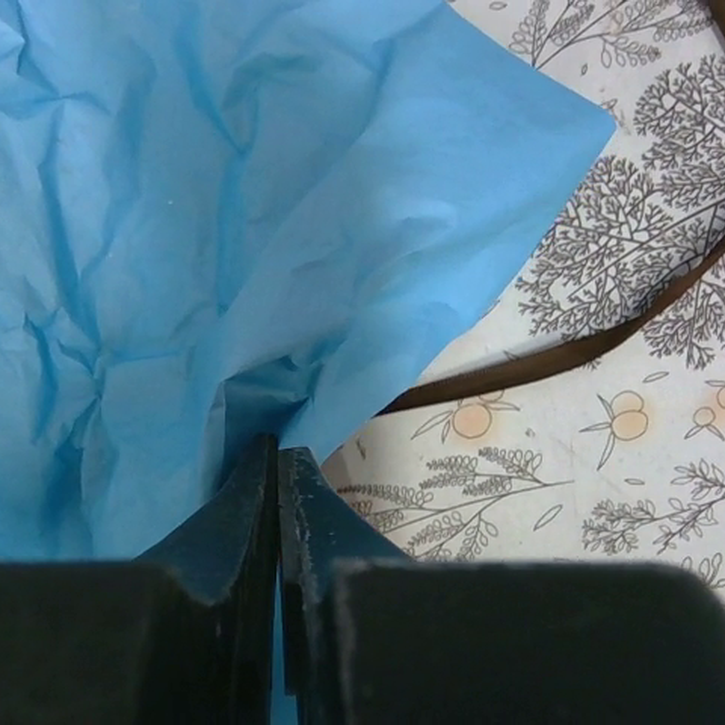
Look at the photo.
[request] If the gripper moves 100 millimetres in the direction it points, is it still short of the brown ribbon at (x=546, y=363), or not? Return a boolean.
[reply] False
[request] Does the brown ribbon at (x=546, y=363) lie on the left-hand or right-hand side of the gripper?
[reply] right
